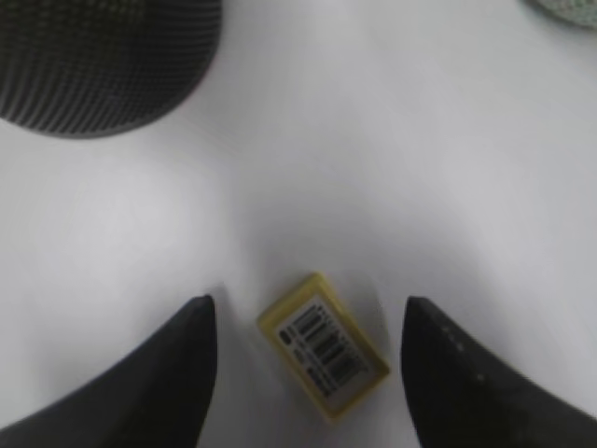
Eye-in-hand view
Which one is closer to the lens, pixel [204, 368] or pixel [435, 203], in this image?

pixel [204, 368]

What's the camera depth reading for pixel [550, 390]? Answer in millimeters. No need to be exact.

139 mm

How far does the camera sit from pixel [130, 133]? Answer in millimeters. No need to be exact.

131 mm

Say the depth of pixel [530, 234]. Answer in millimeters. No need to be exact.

142 mm

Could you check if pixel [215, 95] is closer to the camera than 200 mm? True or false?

true

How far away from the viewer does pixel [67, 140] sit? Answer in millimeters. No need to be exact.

129 mm

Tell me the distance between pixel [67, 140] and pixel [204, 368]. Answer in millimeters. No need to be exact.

73 mm

